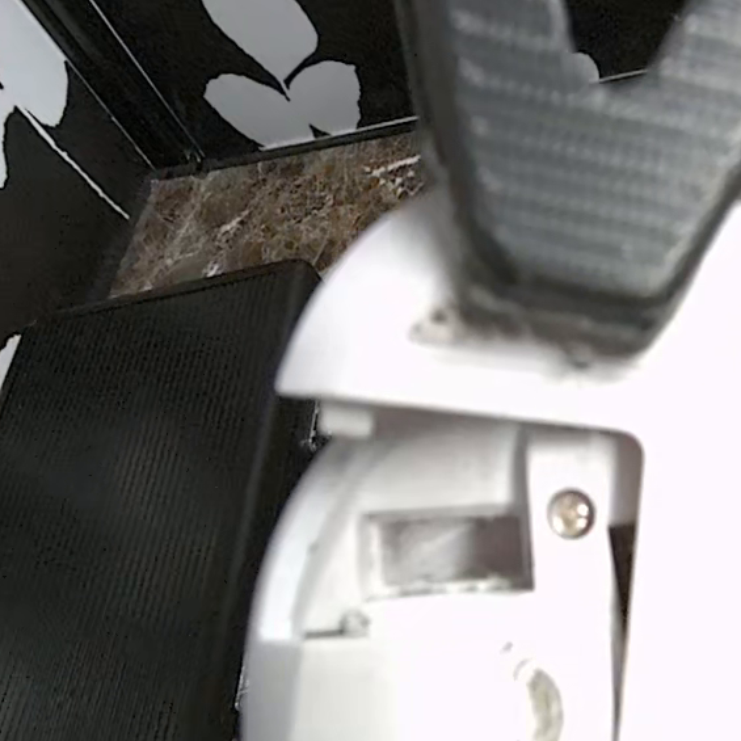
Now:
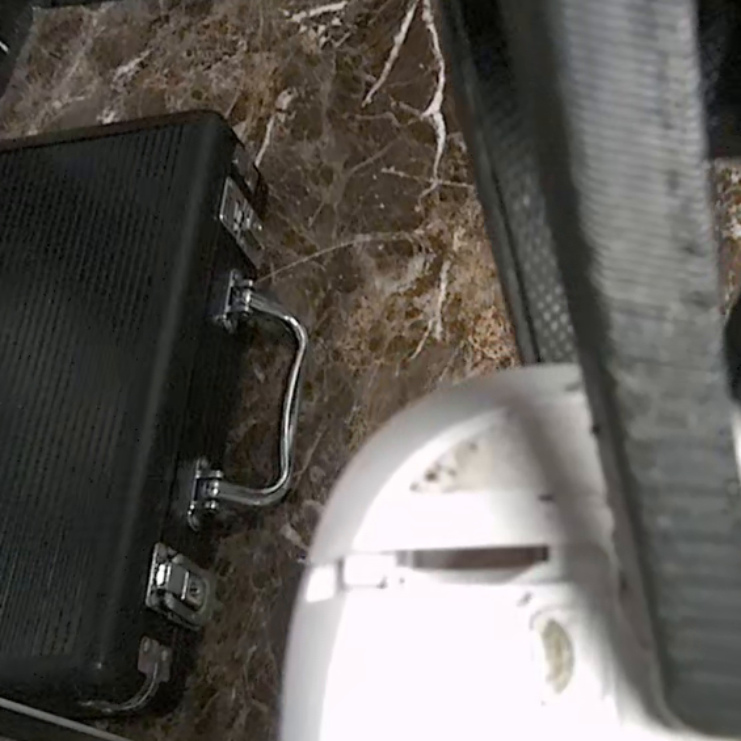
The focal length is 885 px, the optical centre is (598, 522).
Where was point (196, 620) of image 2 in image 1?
hidden
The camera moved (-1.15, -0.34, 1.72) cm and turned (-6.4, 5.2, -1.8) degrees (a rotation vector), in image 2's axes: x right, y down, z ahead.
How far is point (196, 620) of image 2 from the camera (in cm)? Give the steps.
Same point in image 1: hidden, so can't triangulate
Depth ~ 41.4 cm
